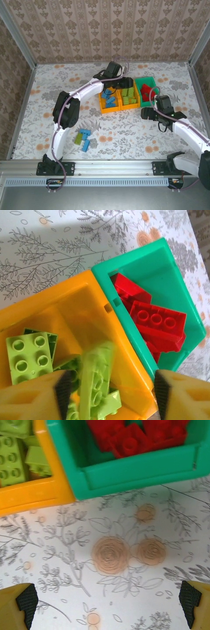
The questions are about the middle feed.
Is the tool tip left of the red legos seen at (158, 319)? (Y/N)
Y
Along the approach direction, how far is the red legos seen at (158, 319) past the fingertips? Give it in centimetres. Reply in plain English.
The forward offset of the red legos seen at (158, 319) from the gripper's fingertips along the gripper's pointing direction is 11.0 cm.
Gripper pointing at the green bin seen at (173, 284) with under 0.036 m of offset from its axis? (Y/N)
N
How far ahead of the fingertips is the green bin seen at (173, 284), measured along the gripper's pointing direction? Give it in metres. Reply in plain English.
In the gripper's forward direction, the gap from the tips to the green bin seen at (173, 284) measures 0.143 m.
